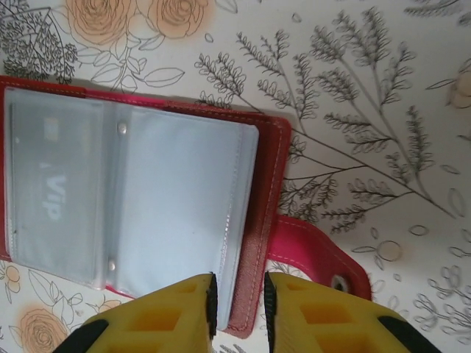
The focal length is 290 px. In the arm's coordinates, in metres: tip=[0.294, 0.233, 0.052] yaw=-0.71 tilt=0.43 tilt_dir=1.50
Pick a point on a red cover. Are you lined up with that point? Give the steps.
Red cover: pixel (268, 191)
Spot straight below the gripper: (261, 248)
Gap right in the image: about 0.003 m
Gap up in the image: about 0.025 m
Image right, in the arm's axes = (cos(yaw), sin(yaw)) = (cos(-0.71), sin(-0.71)) = (0.758, -0.652)
Image up, in the arm's axes = (-sin(yaw), cos(yaw)) = (0.652, 0.758)
Move = gap right * image right + gap up * image up = 0.003 * (0.758, -0.652) + 0.025 * (0.652, 0.758) = (0.019, 0.017) m
Target = tip + move = (0.294, 0.233) + (0.019, 0.017) = (0.313, 0.250) m
Distance to move = sqrt(0.019^2 + 0.017^2) = 0.025 m
Lined up (within 0.02 m)? 0.025 >= 0.02, so no
